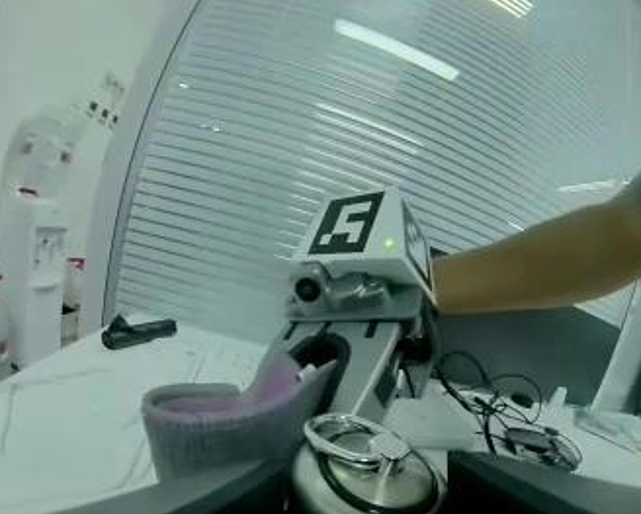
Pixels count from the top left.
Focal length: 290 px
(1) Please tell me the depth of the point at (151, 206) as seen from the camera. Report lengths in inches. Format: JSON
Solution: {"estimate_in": 20.6}
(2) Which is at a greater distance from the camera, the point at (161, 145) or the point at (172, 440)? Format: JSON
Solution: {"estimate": "point at (161, 145)"}
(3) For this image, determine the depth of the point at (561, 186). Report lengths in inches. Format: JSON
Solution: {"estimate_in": 22.4}
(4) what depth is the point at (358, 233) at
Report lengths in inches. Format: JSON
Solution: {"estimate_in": 7.8}
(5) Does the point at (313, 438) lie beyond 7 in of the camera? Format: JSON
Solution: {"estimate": false}
